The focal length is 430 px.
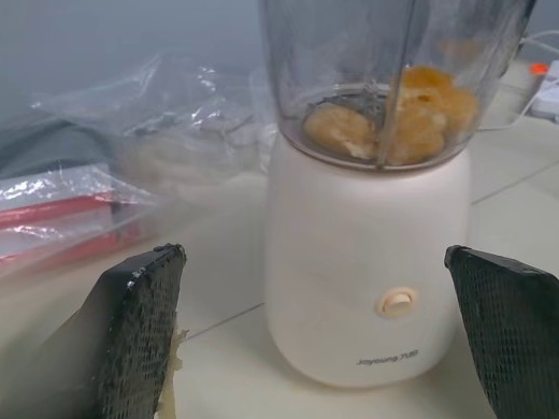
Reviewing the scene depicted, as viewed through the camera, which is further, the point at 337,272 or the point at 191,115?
the point at 191,115

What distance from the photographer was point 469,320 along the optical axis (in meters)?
0.091

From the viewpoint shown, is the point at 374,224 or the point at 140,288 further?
the point at 374,224

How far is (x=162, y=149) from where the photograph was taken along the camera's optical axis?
0.487 meters

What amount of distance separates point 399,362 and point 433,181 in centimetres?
12.5

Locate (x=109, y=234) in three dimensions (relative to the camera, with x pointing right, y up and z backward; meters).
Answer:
(-0.159, -0.023, -0.394)

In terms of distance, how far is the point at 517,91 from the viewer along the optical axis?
642 millimetres

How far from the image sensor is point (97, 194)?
0.401 m

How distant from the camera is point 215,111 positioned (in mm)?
518

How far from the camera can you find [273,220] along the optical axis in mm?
244

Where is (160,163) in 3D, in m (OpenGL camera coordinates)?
(-0.136, 0.053, -0.489)

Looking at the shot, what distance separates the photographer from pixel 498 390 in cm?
7.8

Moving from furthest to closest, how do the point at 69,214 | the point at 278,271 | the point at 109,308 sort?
the point at 69,214, the point at 278,271, the point at 109,308

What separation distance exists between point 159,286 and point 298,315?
0.608 feet

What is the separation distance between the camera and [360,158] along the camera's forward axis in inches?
8.07

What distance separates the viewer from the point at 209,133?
1.636 feet

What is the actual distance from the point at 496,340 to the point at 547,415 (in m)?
0.017

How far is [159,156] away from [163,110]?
0.210 ft

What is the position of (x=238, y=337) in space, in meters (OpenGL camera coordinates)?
(-0.031, -0.096, -0.314)

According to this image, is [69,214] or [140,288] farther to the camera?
[69,214]

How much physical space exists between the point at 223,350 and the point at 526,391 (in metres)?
0.260

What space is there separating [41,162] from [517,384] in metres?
0.464

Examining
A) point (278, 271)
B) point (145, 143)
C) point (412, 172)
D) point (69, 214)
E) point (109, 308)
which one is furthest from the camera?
point (145, 143)
